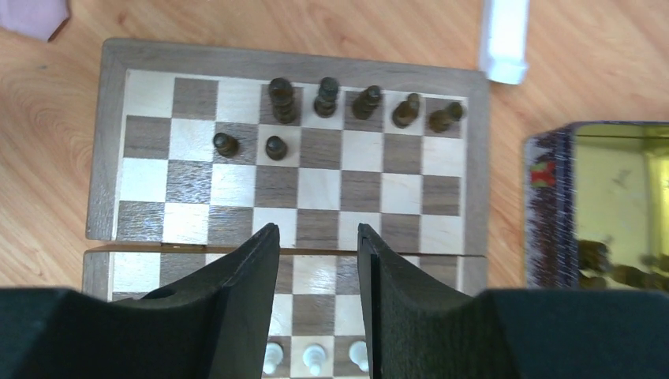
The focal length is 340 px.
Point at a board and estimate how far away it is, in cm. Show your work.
Location: (382, 175)
Endpoints: (95, 138), (488, 168)
Size in the image = √((488 - 95)² + (168 - 138)²) = 394 px
Physical size ≈ 28.6 cm
Distance from the camera = focal length · physical size / size in the image = 340 · 28.6 / 394 = 24.7 cm
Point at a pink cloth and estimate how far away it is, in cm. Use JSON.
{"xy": [33, 17], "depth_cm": 24.7}
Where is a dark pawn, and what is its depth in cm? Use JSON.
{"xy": [368, 100], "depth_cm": 21.9}
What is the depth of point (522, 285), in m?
0.286
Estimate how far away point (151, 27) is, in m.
0.266
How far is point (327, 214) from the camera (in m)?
0.247
